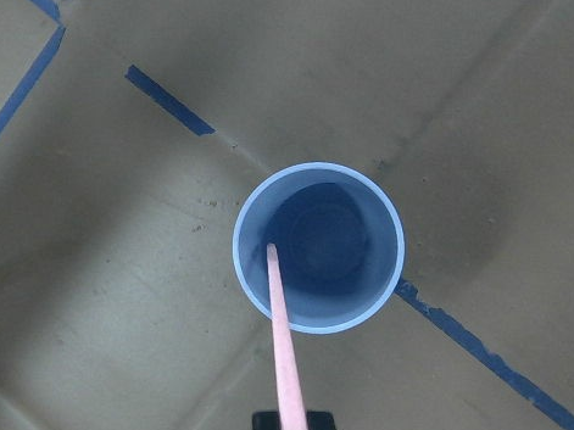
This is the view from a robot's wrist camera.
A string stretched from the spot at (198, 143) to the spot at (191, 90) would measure 0.035m.
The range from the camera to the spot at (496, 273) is 0.353m.
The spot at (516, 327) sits 0.351m from the camera.
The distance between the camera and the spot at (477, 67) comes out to 0.357m.
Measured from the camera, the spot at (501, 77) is 0.355m away.
